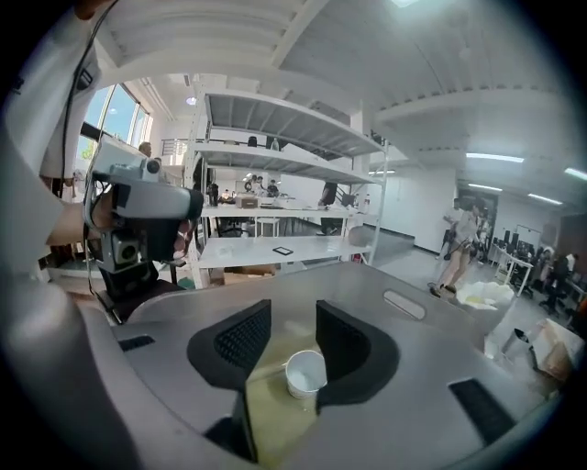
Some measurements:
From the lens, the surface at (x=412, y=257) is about 3.1m away.
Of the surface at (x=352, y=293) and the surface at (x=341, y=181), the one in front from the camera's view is the surface at (x=352, y=293).
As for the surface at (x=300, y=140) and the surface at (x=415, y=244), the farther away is the surface at (x=415, y=244).
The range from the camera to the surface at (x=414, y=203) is 4.0m.
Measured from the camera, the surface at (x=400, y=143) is 2.4m away.
